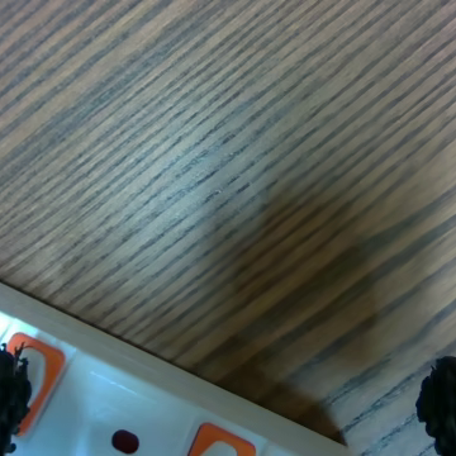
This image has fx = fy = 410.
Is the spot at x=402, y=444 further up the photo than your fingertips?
No.
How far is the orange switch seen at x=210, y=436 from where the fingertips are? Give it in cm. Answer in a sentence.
The gap between the jaw tips and the orange switch seen at x=210, y=436 is about 1.9 cm.
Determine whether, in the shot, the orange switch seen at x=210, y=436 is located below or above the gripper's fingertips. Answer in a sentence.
The orange switch seen at x=210, y=436 appears below the gripper's fingertips in the shot.
